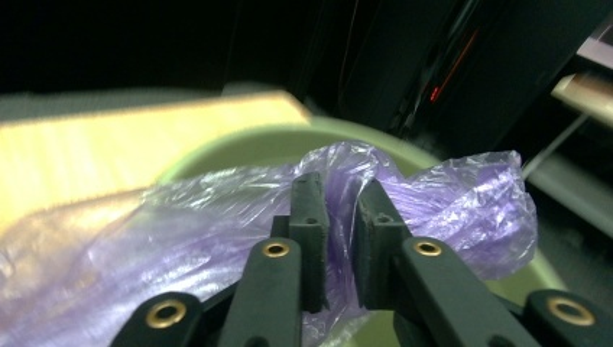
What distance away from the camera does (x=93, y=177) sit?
1.213ft

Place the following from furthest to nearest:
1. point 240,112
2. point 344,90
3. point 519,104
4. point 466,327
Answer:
point 344,90
point 519,104
point 240,112
point 466,327

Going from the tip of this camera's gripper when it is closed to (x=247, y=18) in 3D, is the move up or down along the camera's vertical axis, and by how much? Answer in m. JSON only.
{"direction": "up", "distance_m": 0.648}

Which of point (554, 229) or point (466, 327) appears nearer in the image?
point (466, 327)

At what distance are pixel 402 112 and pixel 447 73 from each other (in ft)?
1.20

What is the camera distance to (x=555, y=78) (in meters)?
1.27

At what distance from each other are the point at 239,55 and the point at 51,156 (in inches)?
44.14

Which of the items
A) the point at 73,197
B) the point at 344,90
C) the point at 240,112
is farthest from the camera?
the point at 344,90

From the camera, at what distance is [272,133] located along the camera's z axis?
8.35 inches

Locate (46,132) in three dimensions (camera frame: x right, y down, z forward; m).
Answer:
(-0.331, -0.053, 0.398)

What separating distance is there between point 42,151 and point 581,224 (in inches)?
88.75

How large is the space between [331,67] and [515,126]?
0.89m

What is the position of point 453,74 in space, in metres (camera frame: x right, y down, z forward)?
(0.856, -0.576, 1.817)

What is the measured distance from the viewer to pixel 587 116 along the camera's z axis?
135.7cm

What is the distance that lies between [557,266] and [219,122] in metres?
1.78

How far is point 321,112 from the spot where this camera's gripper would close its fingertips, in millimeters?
1695

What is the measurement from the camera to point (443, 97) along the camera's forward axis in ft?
6.19

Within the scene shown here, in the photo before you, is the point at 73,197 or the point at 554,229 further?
the point at 554,229

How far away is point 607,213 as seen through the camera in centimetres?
145.4

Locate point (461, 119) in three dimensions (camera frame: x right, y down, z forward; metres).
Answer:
(0.857, -0.298, 1.720)

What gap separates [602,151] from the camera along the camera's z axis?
4.924 feet

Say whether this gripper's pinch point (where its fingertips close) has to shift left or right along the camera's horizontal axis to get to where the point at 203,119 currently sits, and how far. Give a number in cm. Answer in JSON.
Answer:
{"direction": "left", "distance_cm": 17.7}

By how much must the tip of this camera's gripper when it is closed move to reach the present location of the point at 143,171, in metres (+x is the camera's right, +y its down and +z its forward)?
(-0.215, -0.009, 0.287)

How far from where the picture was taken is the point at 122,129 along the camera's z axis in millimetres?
443

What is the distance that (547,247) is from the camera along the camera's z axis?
161.1 centimetres

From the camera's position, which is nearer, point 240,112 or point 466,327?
point 466,327

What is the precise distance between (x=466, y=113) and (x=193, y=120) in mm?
1601
